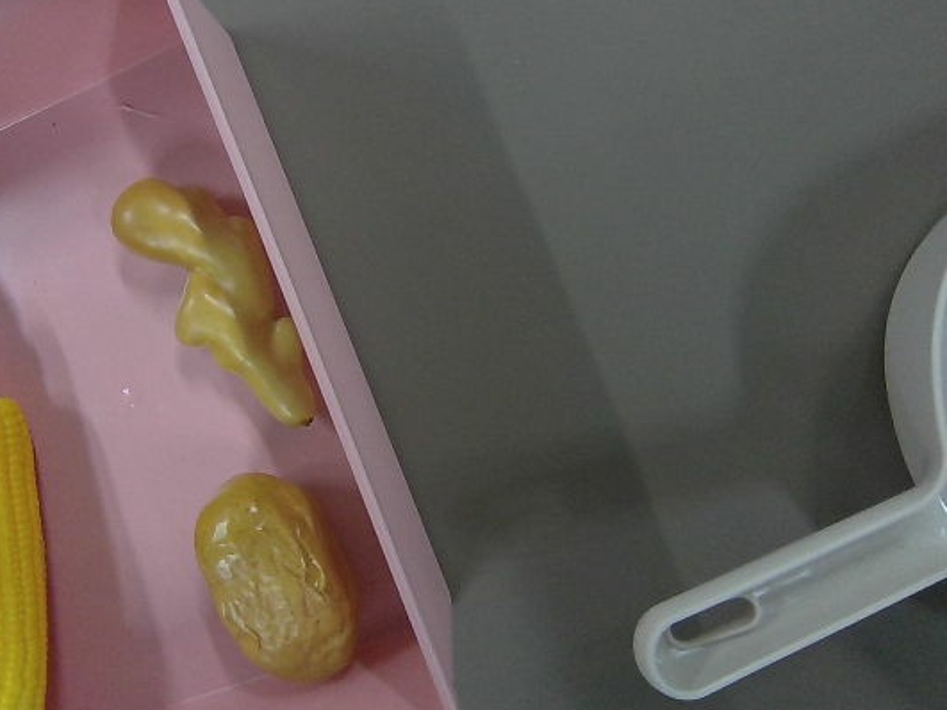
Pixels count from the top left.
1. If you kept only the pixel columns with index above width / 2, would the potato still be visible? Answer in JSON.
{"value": "no"}
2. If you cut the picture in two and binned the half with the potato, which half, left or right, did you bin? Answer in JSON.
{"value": "left"}
